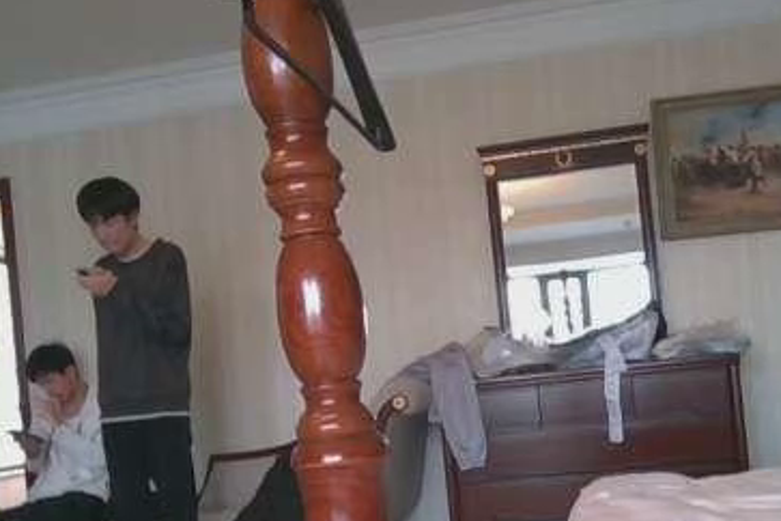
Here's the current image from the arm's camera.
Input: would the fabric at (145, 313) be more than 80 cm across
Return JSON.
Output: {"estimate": false}
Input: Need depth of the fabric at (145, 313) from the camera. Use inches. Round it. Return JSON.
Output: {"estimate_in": 116}
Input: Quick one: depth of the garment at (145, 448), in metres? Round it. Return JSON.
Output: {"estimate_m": 3.02}
